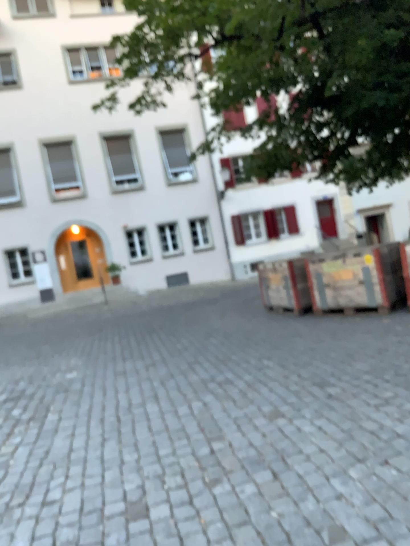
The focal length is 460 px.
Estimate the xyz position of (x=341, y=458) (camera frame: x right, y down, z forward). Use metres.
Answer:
(0.80, 1.11, 2.69)

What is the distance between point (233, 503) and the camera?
7.91 feet

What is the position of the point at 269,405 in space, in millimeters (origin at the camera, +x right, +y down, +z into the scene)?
(524, 1114, 3732)

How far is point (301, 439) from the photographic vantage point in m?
3.02

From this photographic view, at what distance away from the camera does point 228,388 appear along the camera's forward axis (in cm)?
434

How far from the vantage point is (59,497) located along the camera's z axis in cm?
277

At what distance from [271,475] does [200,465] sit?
18.8 inches

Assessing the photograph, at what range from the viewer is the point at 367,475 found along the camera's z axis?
247 cm

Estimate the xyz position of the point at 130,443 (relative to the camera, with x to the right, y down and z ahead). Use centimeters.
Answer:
(-54, 129, 338)

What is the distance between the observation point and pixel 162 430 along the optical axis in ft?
11.6

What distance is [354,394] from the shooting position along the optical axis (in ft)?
12.0

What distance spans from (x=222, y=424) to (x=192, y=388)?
1.08 m

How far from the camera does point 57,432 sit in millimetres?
3854

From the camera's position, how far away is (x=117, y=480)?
2861 millimetres
